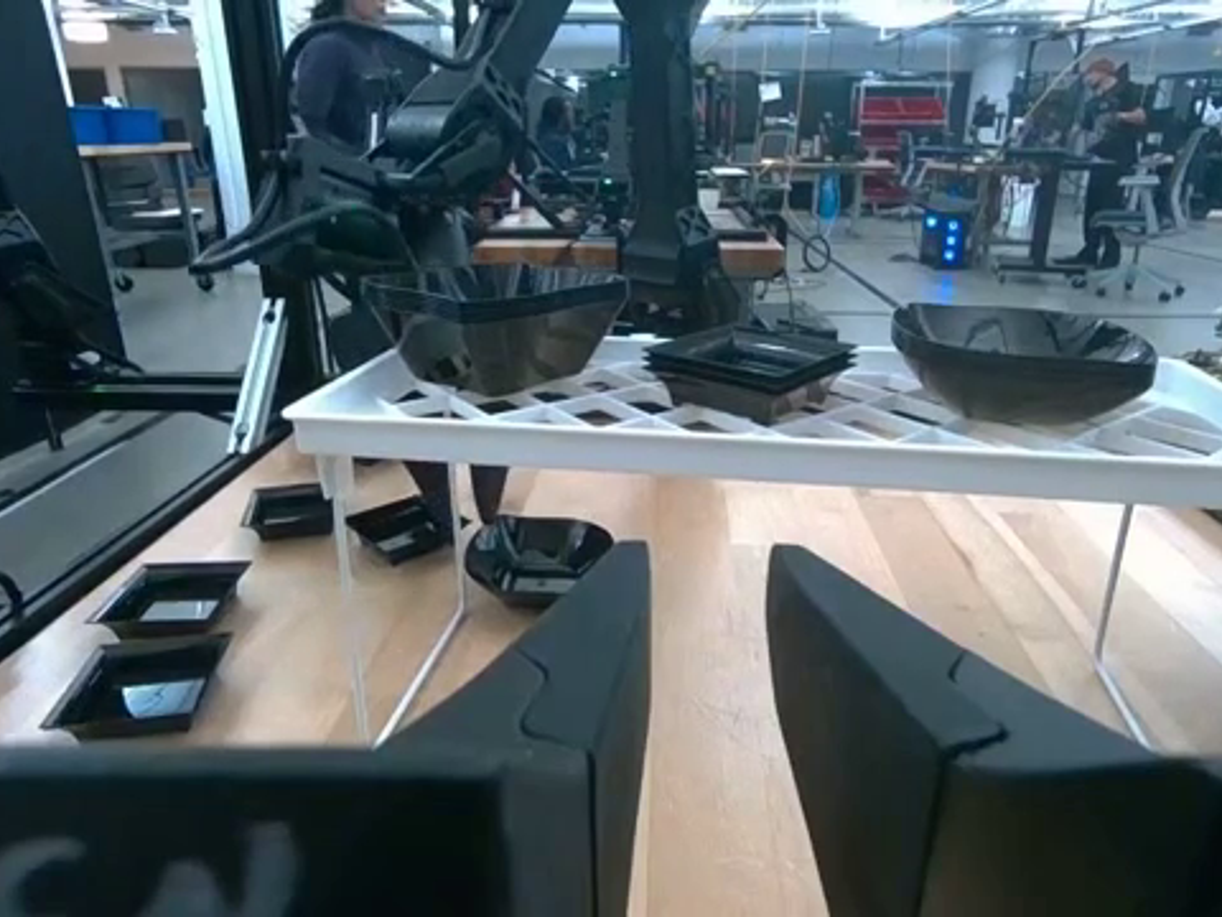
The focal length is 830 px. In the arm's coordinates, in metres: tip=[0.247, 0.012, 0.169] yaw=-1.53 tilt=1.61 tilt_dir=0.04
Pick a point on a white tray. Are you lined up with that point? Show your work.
White tray: at (1192, 447)
Where the gripper would land if it went straight down: below the picture
Error right in the picture ≈ 0.182 m
Error up in the picture ≈ 0.173 m
Picture right, in the arm's axes = (cos(yaw), sin(yaw)) = (cos(-1.53), sin(-1.53)) = (0.041, -0.999)
Picture up, in the arm's axes = (-sin(yaw), cos(yaw)) = (0.999, 0.041)
Move = error right × picture right + error up × picture up = 0.182 × (0.041, -0.999) + 0.173 × (0.999, 0.041) = (0.180, -0.175) m
Target = tip + move = (0.247, 0.012) + (0.180, -0.175) = (0.427, -0.163) m
Distance to move = √(0.180² + (-0.175)²) = 0.251 m
Lined up (within 0.02 m)? 0.251 ≥ 0.02, so no
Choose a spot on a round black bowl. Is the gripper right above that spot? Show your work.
Round black bowl: at (1019, 365)
Where the gripper would land if it went straight down: below the picture
Error right in the picture ≈ 0.122 m
Error up in the picture ≈ 0.182 m
Picture right, in the arm's axes = (cos(yaw), sin(yaw)) = (cos(-1.53), sin(-1.53)) = (0.041, -0.999)
Picture up, in the arm's axes = (-sin(yaw), cos(yaw)) = (0.999, 0.041)
Move = error right × picture right + error up × picture up = 0.122 × (0.041, -0.999) + 0.182 × (0.999, 0.041) = (0.187, -0.114) m
Target = tip + move = (0.247, 0.012) + (0.187, -0.114) = (0.434, -0.102) m
Distance to move = √(0.187² + (-0.114)²) = 0.219 m
Lined up (within 0.02 m)? 0.219 ≥ 0.02, so no
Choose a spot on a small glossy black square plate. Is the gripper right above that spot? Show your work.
Small glossy black square plate: at (136, 696)
Where the gripper would land if it went straight down: below the picture
Error right in the picture ≈ -0.233 m
Error up in the picture ≈ 0.219 m
Picture right, in the arm's axes = (cos(yaw), sin(yaw)) = (cos(-1.53), sin(-1.53)) = (0.041, -0.999)
Picture up, in the arm's axes = (-sin(yaw), cos(yaw)) = (0.999, 0.041)
Move = error right × picture right + error up × picture up = -0.233 × (0.041, -0.999) + 0.219 × (0.999, 0.041) = (0.209, 0.242) m
Target = tip + move = (0.247, 0.012) + (0.209, 0.242) = (0.456, 0.254) m
Distance to move = √(0.209² + 0.242²) = 0.320 m
Lined up (within 0.02 m)? 0.320 ≥ 0.02, so no
